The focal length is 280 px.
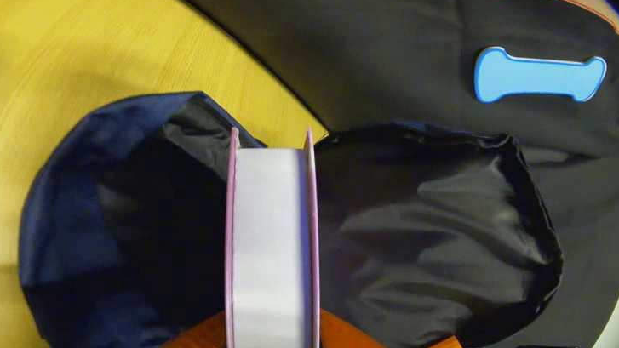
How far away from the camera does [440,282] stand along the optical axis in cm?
17.5

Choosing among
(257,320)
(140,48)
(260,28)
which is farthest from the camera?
(260,28)

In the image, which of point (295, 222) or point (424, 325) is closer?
point (295, 222)

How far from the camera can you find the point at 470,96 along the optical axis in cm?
41.8

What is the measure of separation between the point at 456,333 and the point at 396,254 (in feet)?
0.345

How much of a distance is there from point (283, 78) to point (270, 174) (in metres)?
0.375

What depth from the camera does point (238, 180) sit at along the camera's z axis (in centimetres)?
10.8

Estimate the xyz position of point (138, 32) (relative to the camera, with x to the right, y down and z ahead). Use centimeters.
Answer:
(-16.4, -16.8, 19.9)

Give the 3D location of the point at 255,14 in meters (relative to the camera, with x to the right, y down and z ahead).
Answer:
(-0.060, -0.230, 0.284)

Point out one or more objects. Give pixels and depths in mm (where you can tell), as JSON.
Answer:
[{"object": "bag", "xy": [94, 243]}, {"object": "book", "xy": [271, 286], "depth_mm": 93}, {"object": "yellow worktop", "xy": [16, 81]}]

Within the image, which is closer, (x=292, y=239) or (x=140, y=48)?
(x=292, y=239)

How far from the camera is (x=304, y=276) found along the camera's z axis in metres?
0.097

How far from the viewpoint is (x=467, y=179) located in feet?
0.618

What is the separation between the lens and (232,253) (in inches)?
3.82

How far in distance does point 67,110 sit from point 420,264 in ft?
0.958

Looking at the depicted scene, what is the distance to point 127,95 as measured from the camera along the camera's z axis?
19.9 cm

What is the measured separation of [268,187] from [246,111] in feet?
0.938

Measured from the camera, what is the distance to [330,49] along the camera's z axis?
352 mm
